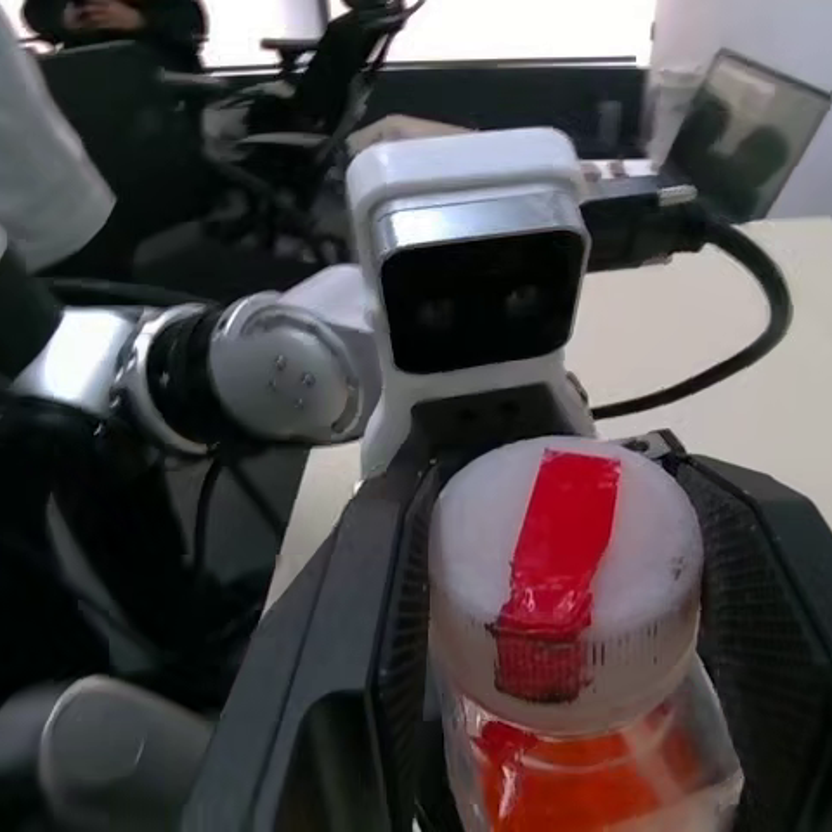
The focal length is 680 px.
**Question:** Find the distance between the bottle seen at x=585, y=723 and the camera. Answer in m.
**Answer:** 0.084 meters

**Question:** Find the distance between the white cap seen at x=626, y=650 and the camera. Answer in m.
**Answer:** 0.078 meters

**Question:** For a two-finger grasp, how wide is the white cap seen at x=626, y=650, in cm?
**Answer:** 3.2 centimeters

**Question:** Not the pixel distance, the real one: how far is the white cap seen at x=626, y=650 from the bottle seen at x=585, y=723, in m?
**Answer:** 0.013 meters

